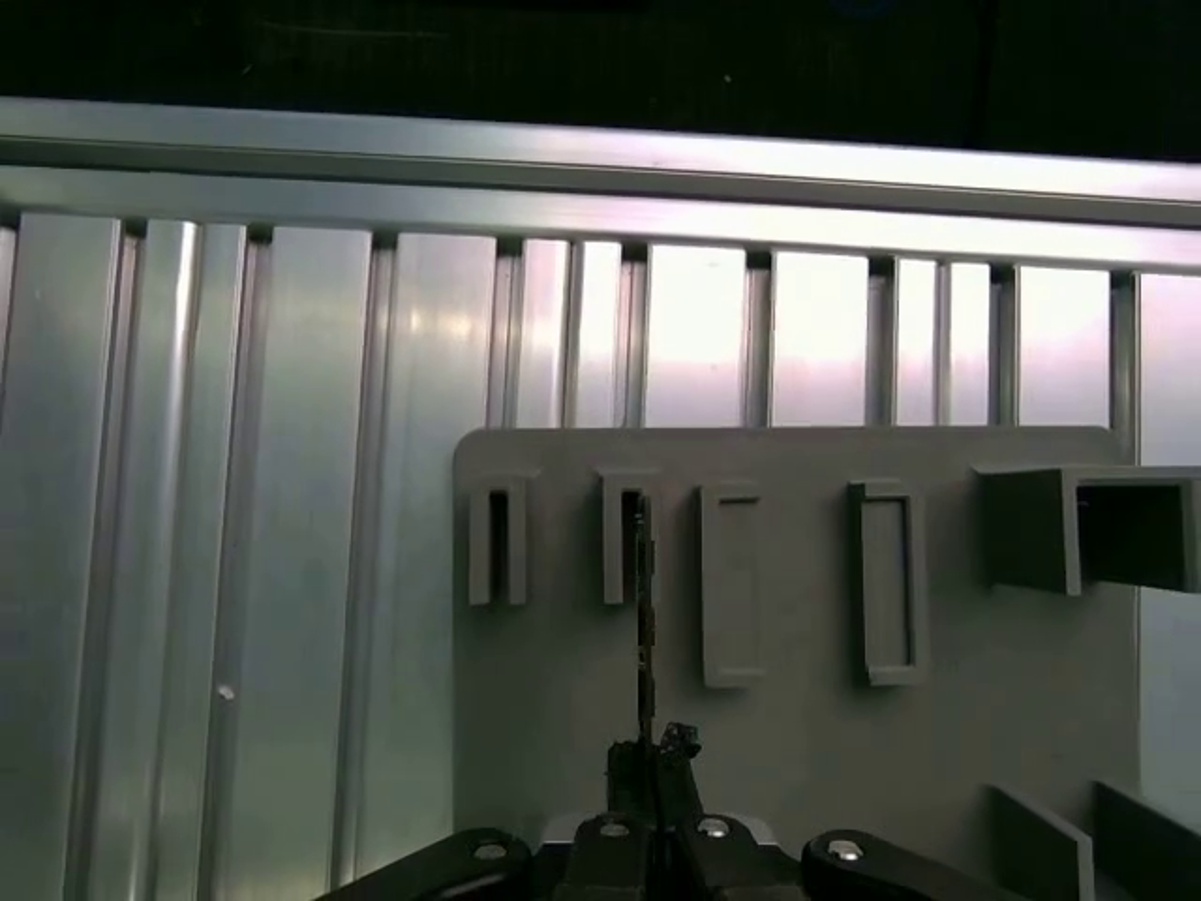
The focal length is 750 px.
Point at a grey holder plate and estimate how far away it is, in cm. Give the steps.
Position in the image: (860, 680)
Edge pixels: (455, 650), (1136, 650)
Size in the image = 1136 - 455 = 681 px
Physical size ≈ 20.7 cm
Depth = focal length * physical size / size in the image = 750 * 20.7 / 681 = 22.8 cm
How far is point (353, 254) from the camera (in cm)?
23.1
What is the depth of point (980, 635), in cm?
22.4
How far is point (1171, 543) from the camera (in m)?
0.193
